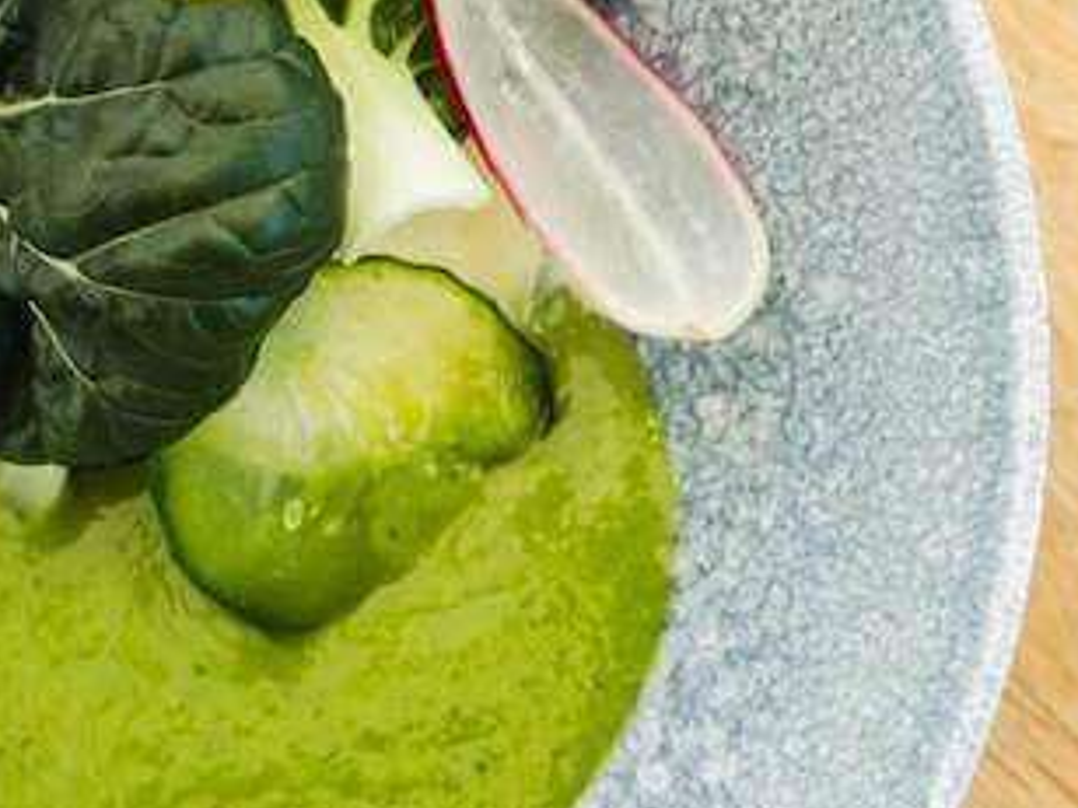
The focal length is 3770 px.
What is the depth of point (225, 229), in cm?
33.2
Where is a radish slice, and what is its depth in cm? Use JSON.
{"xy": [593, 141], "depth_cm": 35.9}
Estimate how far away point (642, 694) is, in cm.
36.7
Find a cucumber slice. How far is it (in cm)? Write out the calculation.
Location: (348, 442)
Opposite edges: (194, 578), (495, 306)
Size in pixels = √((495 - 194)² + (578 - 306)²) = 406 px
Actual size ≈ 3.9 cm
Depth = focal length · actual size / size in pixels = 3770 · 3.9 / 406 = 36.2 cm
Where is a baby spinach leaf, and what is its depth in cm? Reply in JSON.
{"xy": [68, 197], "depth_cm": 33.2}
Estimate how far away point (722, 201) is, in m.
0.358
